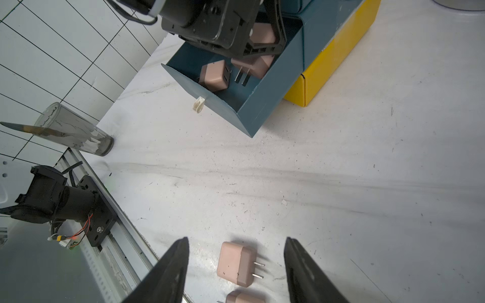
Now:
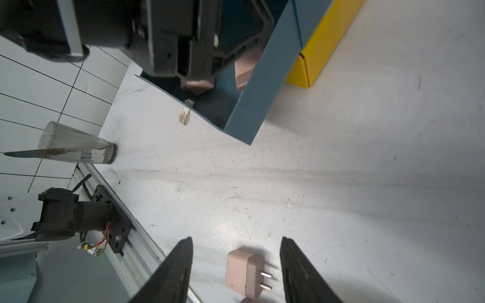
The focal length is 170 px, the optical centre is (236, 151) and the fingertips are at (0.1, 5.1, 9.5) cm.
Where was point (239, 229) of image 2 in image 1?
[234, 223]
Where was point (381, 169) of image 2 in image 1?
[363, 174]
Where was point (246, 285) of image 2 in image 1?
[239, 272]
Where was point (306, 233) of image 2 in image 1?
[298, 227]
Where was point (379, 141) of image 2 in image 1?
[361, 152]
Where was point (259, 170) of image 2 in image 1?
[258, 170]
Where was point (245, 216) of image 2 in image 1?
[241, 211]
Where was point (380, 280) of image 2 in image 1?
[362, 269]
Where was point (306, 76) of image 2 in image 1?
[303, 95]
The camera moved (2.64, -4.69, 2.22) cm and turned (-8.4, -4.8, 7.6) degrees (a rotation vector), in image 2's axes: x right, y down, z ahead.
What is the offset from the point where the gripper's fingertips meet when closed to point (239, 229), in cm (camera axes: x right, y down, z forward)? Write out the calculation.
Same point in image 1: (234, 223)
Lens distortion: small
With the camera's turn undone = (234, 223) rotated by (8.4, 4.8, -7.6) degrees = (256, 194)
Parallax in y = 194 - 229 = -35 px
Pixels from centre = 194 - 151 = 43 px
Depth = (focal length * move down - pixels from centre * move ahead) / parallax = (170 * (-4.69) - 43 * 2.22) / (-35) = (-797.3 - 95.46) / (-35) = -892.76 / (-35) = 25.5 cm
Right of the camera ~ 0.5 cm
Down from the camera ~ 10.9 cm
Offset = (right, down, depth) - fingertips = (0.5, 10.9, 25.5) - (0.1, 5.1, 9.5) = (0.4, 5.8, 16.0) cm
Between the fingers? no
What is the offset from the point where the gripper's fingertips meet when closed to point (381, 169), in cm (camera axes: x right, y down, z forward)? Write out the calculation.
Same point in image 1: (363, 174)
Lens distortion: small
With the camera's turn undone = (363, 174) rotated by (8.4, 4.8, -7.6) degrees = (387, 131)
Parallax in y = 131 - 169 = -38 px
Pixels from centre = 131 - 151 = -20 px
Depth = (focal length * move down - pixels from centre * move ahead) / parallax = (170 * (-4.69) - (-20) * 2.22) / (-38) = (-797.3 - (-44.4)) / (-38) = -752.9 / (-38) = 19.8 cm
Right of the camera = (x - centre x) * depth / focal length = (381 - 236) * 19.8 / 170 = 16.9 cm
Down from the camera = (y - centre y) * depth / focal length = (169 - 151) * 19.8 / 170 = 2.1 cm
Offset = (right, down, depth) - fingertips = (16.9, 2.1, 19.8) - (0.1, 5.1, 9.5) = (16.8, -3.0, 10.3) cm
Between the fingers? no
